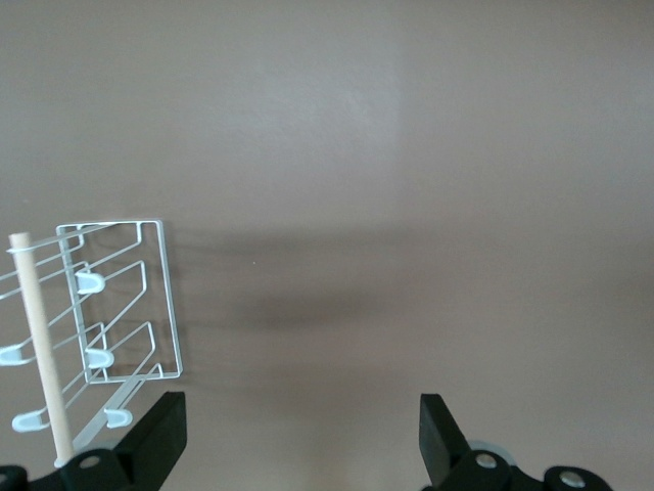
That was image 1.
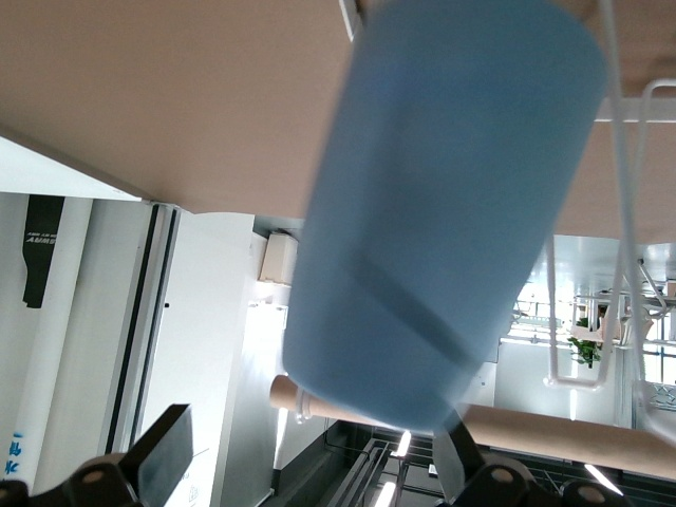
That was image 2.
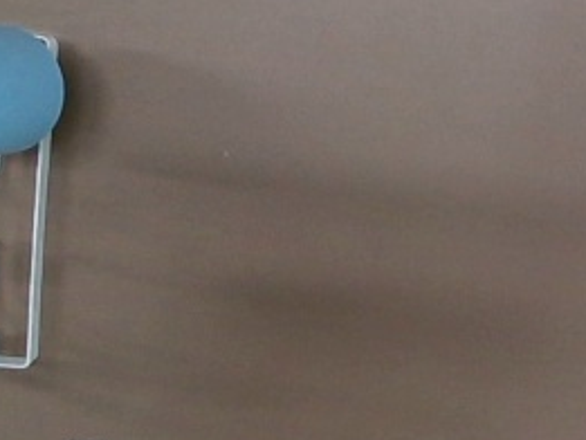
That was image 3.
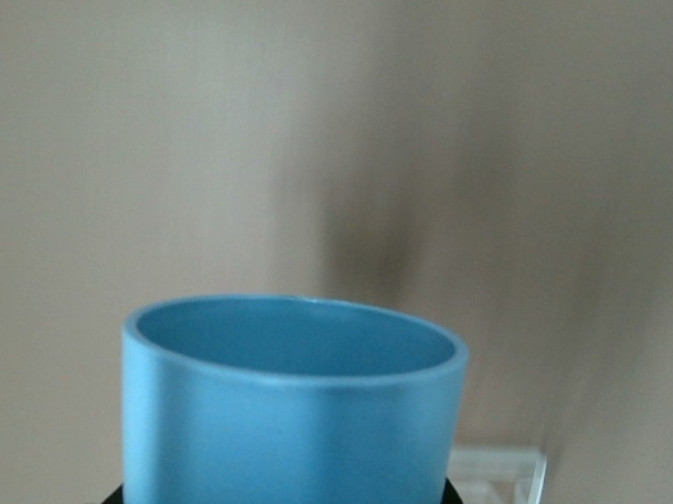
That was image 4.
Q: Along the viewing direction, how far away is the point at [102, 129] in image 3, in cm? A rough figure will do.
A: I'd say 60 cm.
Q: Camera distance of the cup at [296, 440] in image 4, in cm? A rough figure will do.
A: I'd estimate 10 cm.
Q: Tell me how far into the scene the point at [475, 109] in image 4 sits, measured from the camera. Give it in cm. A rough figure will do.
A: 35 cm.
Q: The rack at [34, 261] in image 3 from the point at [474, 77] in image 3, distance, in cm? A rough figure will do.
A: It's about 32 cm.
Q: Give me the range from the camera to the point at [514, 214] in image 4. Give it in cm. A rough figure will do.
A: Looks like 37 cm.
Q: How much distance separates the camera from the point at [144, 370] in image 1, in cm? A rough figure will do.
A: 57 cm.
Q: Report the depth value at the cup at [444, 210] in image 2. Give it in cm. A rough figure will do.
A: That's 9 cm.
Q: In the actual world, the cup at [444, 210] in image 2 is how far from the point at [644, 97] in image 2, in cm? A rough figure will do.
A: About 18 cm.
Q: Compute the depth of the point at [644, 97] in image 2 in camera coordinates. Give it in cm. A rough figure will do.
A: 21 cm, roughly.
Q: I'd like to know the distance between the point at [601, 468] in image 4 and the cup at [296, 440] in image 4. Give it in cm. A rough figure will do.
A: About 43 cm apart.
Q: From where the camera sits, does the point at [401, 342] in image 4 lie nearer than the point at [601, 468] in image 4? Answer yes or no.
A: Yes
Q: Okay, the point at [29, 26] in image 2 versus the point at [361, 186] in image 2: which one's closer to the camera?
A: The point at [361, 186] in image 2 is nearer.
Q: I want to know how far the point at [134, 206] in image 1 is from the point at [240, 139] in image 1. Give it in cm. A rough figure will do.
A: It comes to 17 cm.
